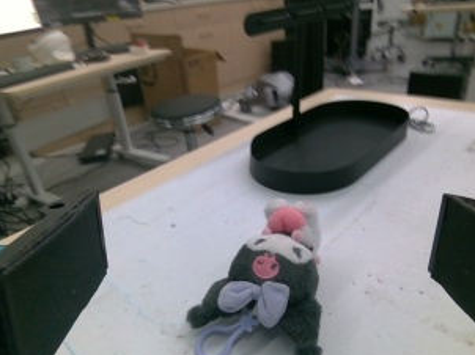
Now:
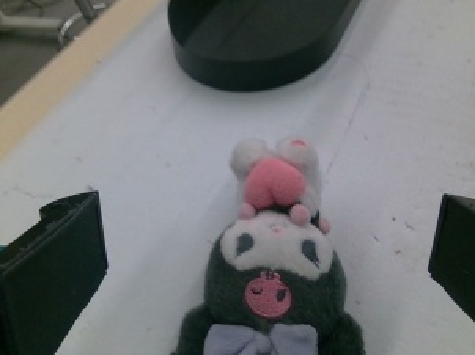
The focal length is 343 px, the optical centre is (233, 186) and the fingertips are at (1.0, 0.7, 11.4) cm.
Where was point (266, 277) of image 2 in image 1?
[268, 256]
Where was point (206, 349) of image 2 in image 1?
[222, 291]
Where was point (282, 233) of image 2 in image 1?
[283, 240]
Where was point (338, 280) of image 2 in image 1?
[310, 269]
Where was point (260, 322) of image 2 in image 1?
[257, 280]
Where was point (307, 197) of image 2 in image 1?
[305, 230]
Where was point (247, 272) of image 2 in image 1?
[257, 252]
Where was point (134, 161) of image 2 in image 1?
[205, 216]
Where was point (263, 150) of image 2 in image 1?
[285, 203]
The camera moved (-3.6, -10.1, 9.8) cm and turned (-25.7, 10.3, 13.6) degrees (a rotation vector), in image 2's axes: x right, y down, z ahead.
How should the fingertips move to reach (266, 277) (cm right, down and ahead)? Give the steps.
Same point in image 1: (268, 256)
Lens distortion: small
Without the rotation = (268, 256) rotated by (25.7, -10.3, -13.6) degrees = (203, 98)
Parallax in y = 98 - 277 = -179 px
Pixels from centre = 98 - 186 = -88 px
Depth = (focal length * move down - pixels from centre * move ahead) / parallax = (343 * (-10.1) - (-88) * 9.8) / (-179) = (-3464.3 - (-862.4)) / (-179) = -2601.9 / (-179) = 14.5 cm
Right of the camera = (x - centre x) * depth / focal length = (266 - 233) * 14.5 / 343 = 1.4 cm
Down from the camera = (y - centre y) * depth / focal length = (277 - 186) * 14.5 / 343 = 3.8 cm
Offset = (right, down, depth) - fingertips = (1.4, 3.8, 14.5) - (1.0, 0.7, 11.4) = (0.4, 3.1, 3.1) cm
Between the fingers? no
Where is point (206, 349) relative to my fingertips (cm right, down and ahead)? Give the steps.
Same point in image 1: (222, 291)
Lens distortion: small
Without the rotation = (222, 291) rotated by (25.7, -10.3, -13.6) degrees = (167, 142)
Parallax in y = 142 - 349 = -207 px
Pixels from centre = 142 - 186 = -44 px
Depth = (focal length * move down - pixels from centre * move ahead) / parallax = (343 * (-10.1) - (-44) * 9.8) / (-207) = (-3464.3 - (-431.2)) / (-207) = -3033.1 / (-207) = 14.7 cm
Right of the camera = (x - centre x) * depth / focal length = (206 - 233) * 14.7 / 343 = -1.2 cm
Down from the camera = (y - centre y) * depth / focal length = (349 - 186) * 14.7 / 343 = 7.0 cm
Offset = (right, down, depth) - fingertips = (-1.2, 7.0, 14.7) - (1.0, 0.7, 11.4) = (-2.2, 6.3, 3.3) cm
Between the fingers? no
